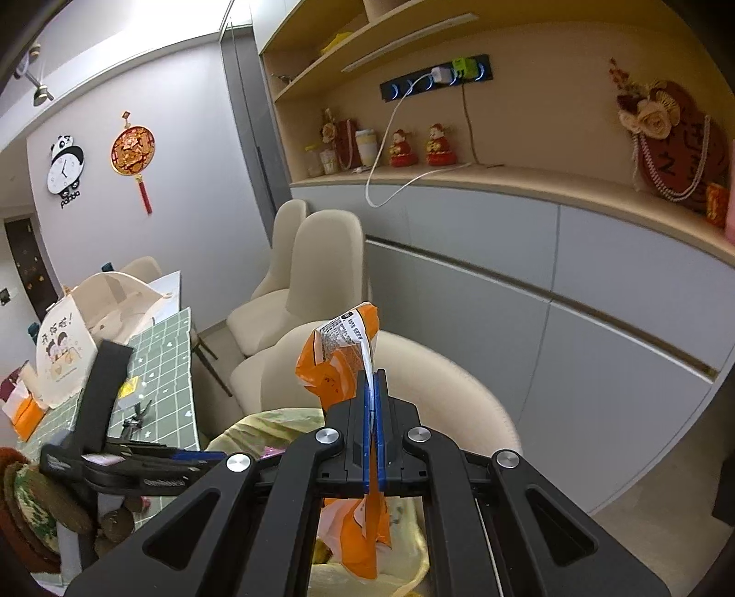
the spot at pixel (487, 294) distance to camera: 0.622 m
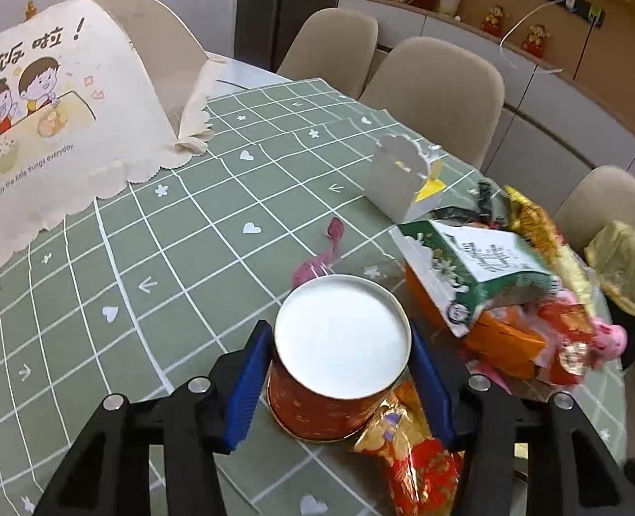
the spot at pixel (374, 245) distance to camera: 0.257 m
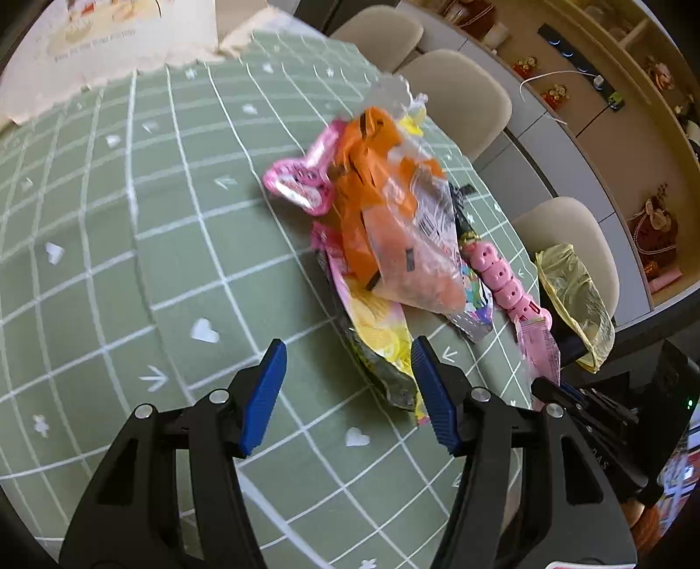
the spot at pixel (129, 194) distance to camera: 0.132 m
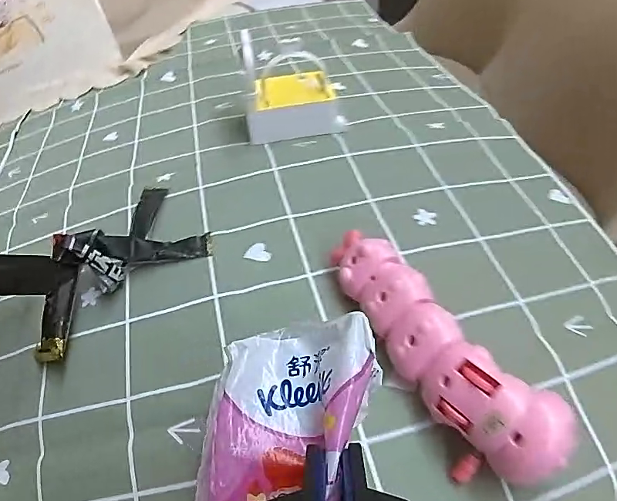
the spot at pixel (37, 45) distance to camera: 0.461 m
